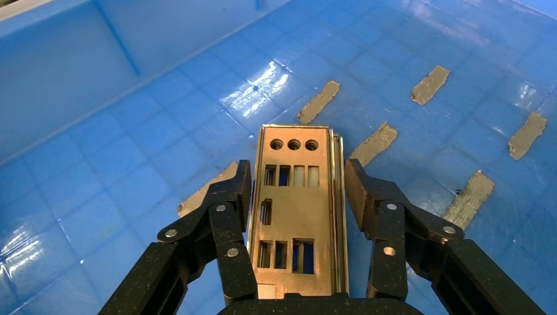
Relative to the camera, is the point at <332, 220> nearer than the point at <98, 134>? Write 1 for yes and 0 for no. 1
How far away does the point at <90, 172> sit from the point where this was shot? Roughly 20.2 cm
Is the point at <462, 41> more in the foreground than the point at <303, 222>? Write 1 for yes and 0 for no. 0
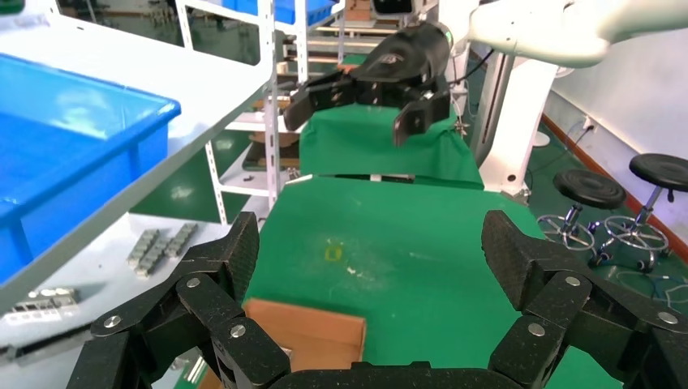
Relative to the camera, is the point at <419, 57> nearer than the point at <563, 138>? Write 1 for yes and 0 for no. 1
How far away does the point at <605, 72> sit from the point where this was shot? Roughly 271.1 cm
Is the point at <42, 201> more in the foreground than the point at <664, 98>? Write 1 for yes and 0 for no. 1
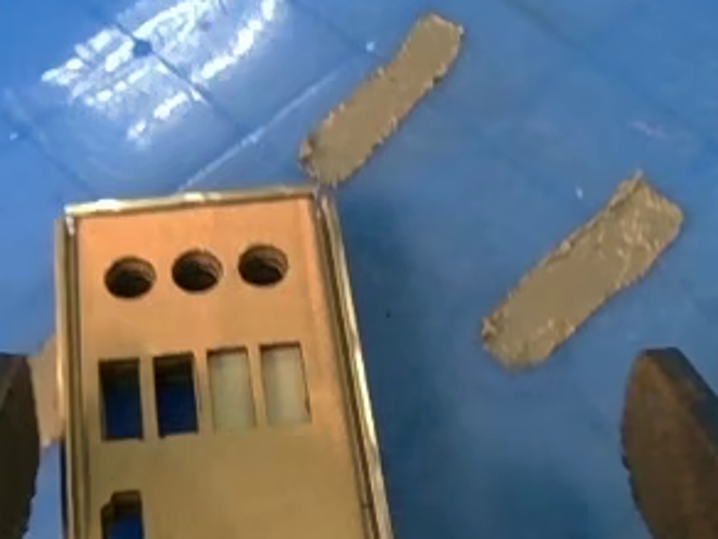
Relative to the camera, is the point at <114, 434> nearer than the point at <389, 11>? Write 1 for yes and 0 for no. 1
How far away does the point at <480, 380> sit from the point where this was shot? Roughly 20.5 cm
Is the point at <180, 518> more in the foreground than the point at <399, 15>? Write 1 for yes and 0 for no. 1
